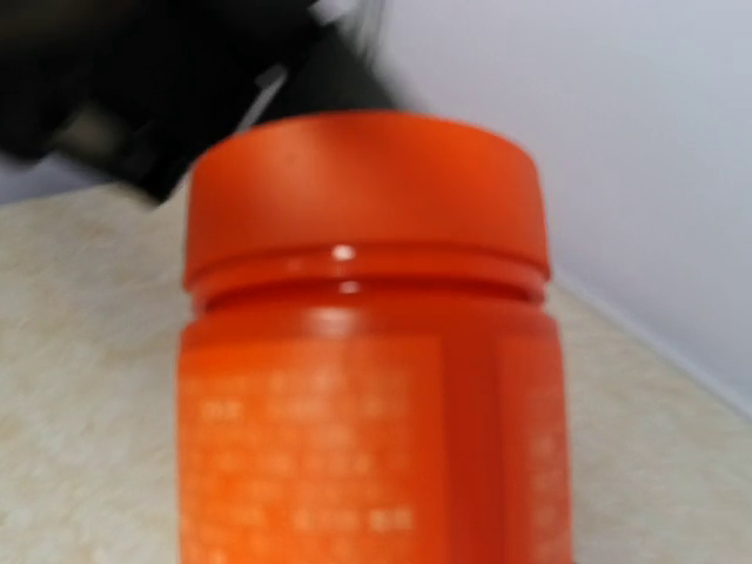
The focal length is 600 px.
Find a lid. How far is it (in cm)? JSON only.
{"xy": [322, 181], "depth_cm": 6.1}
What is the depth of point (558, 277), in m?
0.664
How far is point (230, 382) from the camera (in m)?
0.061
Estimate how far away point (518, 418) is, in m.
0.061
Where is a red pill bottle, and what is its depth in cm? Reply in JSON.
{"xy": [371, 417], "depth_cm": 5.5}
